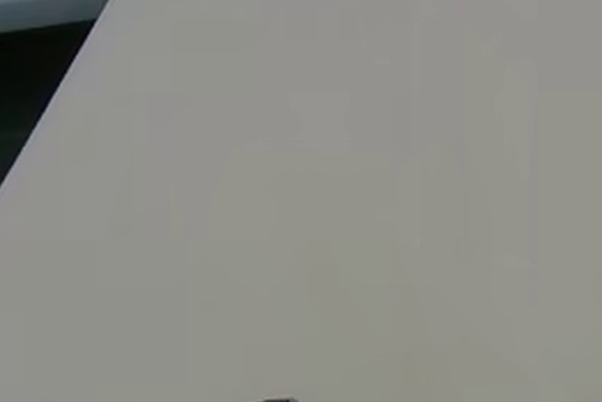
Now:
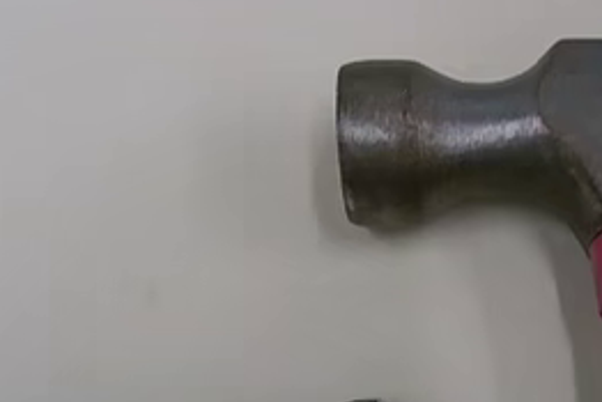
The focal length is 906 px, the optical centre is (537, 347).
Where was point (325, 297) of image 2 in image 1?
out of view
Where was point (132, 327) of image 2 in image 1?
out of view
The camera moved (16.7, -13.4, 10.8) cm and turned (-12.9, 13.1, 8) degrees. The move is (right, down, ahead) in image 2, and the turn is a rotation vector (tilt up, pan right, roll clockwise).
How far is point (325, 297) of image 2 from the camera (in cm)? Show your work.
Match in image 1: out of view, so can't triangulate
Estimated depth ~ 11.3 cm
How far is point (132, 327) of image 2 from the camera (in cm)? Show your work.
Match in image 1: out of view, so can't triangulate
Estimated depth ~ 11.1 cm
